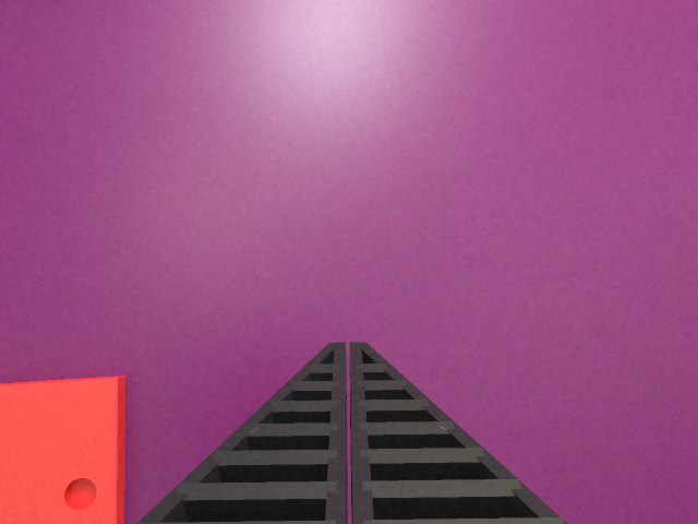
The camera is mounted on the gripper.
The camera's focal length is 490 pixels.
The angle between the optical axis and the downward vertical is 14 deg.
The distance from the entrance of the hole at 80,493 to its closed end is 0.4 centimetres.
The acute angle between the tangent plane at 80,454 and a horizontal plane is 0 deg.
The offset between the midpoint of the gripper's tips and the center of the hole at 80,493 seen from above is 7.6 centimetres.
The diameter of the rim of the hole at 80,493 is 0.8 centimetres.
